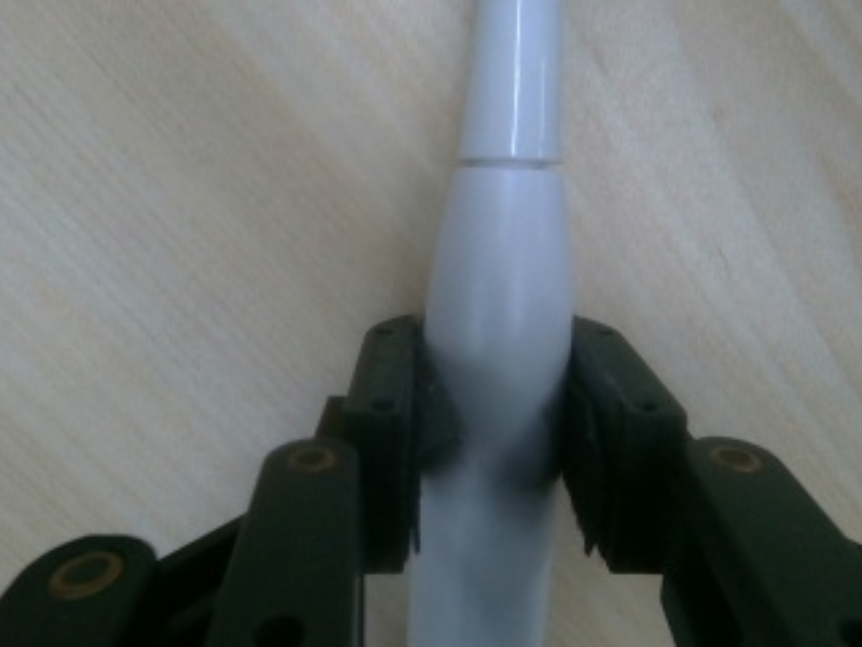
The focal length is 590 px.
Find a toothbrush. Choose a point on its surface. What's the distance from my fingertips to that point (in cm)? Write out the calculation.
Where the fingertips would meet: pixel (479, 357), depth ~ 11.2 cm
Toothbrush: pixel (499, 303), depth ~ 8.1 cm
Ahead = object depth - fingertip depth = 8.1 - 11.2 = -3.1 cm
Right of the fingertips ~ 0.0 cm
Down from the fingertips ~ -0.9 cm
Distance = sqrt(ahead**2 + right**2 + down**2) = sqrt((-3.1)**2 + 0.0**2 + (-0.9)**2) = 3.2 cm
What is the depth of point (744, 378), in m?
0.12
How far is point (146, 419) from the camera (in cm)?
11.8
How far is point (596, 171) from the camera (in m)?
0.10
